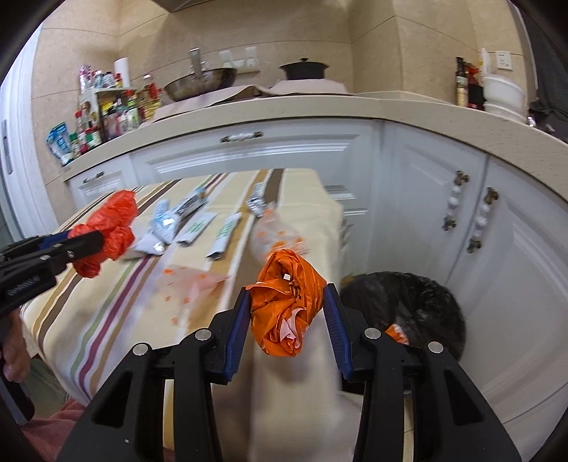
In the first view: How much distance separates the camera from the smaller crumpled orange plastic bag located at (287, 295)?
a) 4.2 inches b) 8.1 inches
a
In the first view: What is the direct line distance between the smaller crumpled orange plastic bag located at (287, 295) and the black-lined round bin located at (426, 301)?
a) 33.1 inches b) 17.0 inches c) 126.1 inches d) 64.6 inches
b
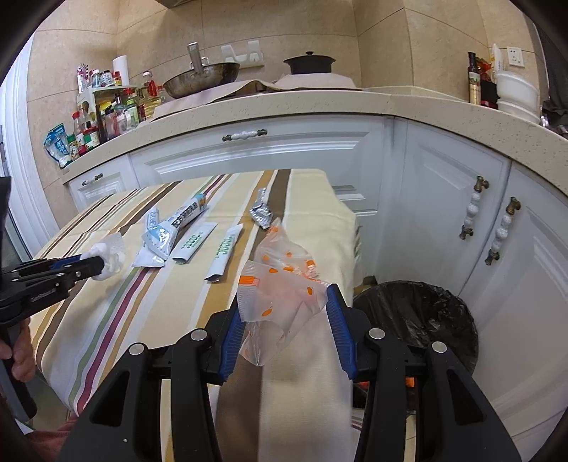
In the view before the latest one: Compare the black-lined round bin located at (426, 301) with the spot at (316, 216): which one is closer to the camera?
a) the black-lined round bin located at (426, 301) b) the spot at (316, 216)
b
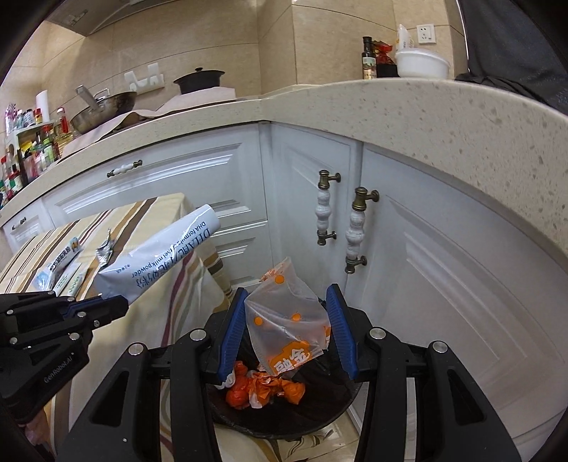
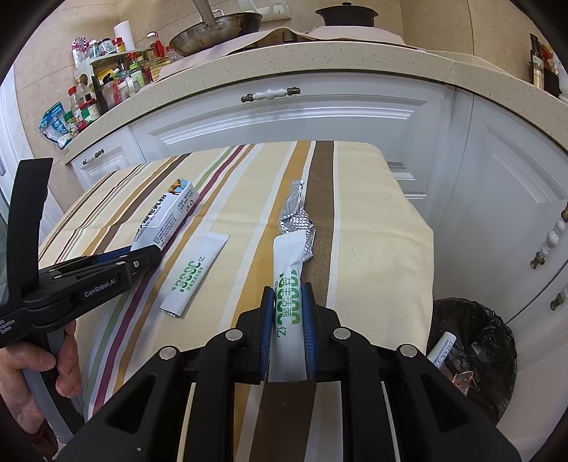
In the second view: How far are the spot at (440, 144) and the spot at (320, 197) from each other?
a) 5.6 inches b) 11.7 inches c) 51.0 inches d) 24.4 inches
b
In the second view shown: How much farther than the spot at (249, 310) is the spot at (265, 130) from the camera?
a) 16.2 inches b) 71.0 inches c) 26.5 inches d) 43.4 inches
a
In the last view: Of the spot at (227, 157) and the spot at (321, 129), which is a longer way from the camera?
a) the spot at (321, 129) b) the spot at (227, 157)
a
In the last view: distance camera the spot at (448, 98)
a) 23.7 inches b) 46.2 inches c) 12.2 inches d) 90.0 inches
c
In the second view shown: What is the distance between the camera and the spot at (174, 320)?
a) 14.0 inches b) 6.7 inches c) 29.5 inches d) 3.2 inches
b
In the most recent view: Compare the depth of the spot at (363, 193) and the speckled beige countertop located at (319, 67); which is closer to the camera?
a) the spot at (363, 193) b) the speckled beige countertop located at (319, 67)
a
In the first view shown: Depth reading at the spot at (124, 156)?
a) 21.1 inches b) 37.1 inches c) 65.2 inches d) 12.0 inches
a
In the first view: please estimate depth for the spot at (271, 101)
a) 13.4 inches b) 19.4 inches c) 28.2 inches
b
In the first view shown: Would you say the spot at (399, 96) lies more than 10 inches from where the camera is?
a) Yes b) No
a
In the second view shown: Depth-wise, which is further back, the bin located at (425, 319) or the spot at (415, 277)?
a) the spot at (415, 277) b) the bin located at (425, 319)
a
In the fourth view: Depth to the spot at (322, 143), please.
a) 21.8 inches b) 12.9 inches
b
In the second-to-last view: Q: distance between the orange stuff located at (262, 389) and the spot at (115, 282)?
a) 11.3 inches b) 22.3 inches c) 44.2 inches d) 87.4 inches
a
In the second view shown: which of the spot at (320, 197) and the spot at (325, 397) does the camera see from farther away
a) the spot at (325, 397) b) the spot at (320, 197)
b
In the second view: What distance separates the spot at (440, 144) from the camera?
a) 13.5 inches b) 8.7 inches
a
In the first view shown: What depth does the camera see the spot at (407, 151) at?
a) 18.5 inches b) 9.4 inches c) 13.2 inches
a
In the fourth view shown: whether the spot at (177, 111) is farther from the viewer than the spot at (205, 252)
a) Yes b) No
a
